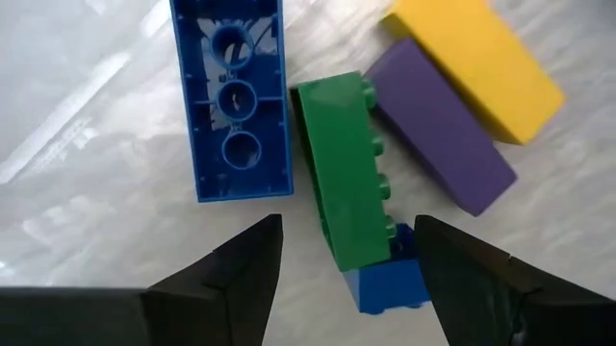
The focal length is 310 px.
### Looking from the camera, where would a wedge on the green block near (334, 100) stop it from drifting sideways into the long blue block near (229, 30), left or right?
left

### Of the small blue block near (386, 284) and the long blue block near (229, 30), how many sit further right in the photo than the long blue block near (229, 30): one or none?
one

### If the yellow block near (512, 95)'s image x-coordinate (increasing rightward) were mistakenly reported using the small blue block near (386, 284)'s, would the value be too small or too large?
too small

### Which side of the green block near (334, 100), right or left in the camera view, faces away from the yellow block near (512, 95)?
left

